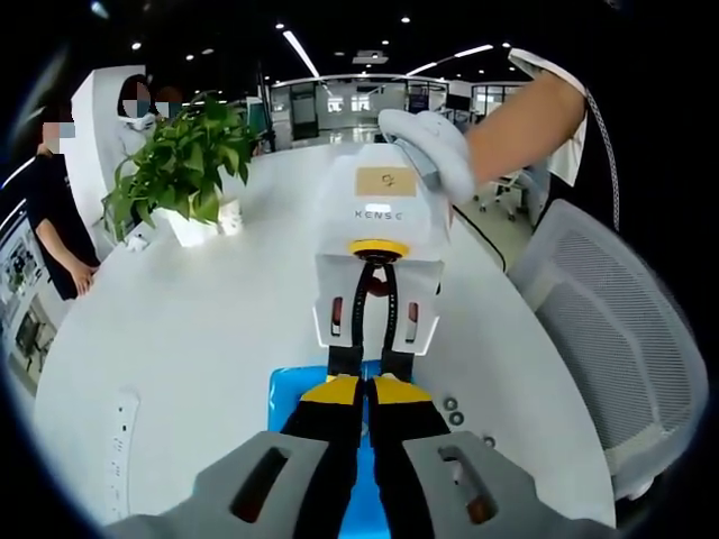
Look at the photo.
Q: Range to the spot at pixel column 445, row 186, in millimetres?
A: 106
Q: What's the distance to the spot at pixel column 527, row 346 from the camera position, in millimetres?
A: 241
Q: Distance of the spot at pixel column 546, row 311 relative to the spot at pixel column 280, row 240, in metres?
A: 0.500
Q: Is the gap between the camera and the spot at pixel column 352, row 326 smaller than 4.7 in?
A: Nope.
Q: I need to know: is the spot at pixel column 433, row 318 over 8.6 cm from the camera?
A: Yep.
